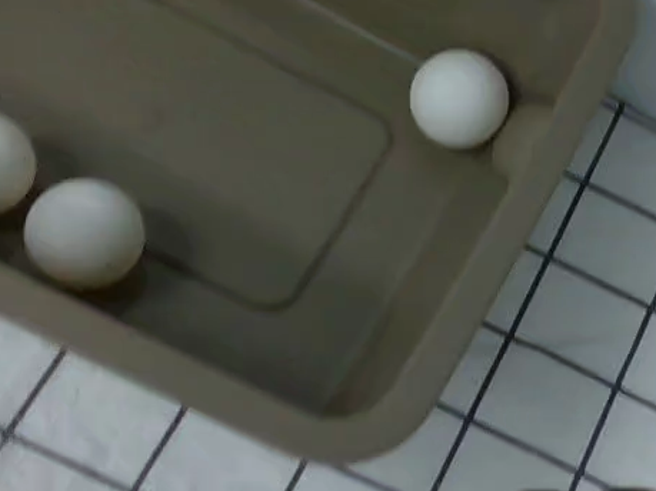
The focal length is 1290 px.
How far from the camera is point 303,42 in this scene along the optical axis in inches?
21.46

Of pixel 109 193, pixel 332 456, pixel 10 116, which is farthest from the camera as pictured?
pixel 10 116

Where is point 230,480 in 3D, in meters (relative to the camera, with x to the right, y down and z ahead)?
(-0.034, 0.085, 0.479)

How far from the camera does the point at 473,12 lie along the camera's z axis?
1.667 ft

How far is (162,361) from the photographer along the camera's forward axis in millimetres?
401

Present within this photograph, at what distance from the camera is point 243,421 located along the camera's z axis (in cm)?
39.8

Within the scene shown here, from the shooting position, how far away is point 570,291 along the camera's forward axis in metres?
0.517

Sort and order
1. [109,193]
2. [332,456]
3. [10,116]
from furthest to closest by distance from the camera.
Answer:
[10,116] > [109,193] > [332,456]

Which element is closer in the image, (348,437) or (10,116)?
(348,437)

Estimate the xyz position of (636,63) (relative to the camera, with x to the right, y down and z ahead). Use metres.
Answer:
(0.126, -0.075, 0.521)

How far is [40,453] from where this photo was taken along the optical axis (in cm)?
47.8

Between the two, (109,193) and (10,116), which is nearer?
(109,193)

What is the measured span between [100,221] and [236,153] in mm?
74

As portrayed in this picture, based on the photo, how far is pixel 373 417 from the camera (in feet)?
1.315

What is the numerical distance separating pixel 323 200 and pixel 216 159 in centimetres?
4.4

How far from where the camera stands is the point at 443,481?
0.484m

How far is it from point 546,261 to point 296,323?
104 millimetres

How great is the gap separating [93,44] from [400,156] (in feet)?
0.418

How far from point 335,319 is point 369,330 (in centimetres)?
1.4

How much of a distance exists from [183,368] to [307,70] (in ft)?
0.591

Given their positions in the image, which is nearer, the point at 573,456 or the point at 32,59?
the point at 573,456

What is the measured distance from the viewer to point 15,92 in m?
0.524

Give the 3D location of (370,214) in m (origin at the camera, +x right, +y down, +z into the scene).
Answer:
(0.017, -0.012, 0.520)
